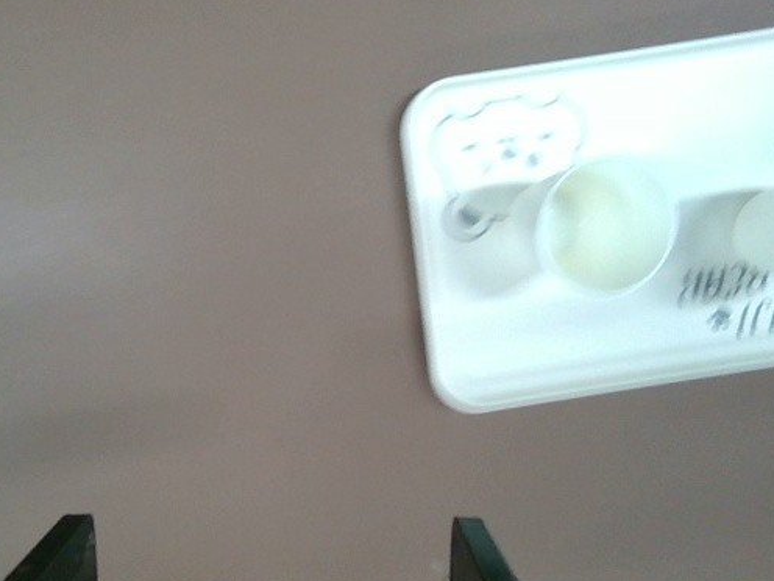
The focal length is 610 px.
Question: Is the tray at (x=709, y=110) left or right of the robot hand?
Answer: right

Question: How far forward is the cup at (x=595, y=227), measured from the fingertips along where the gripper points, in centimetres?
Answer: roughly 25.5 cm

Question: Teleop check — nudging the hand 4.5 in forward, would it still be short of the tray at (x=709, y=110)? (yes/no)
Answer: yes

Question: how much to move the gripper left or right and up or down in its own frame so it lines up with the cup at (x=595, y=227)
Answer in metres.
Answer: right by 0.203 m / up by 0.104 m

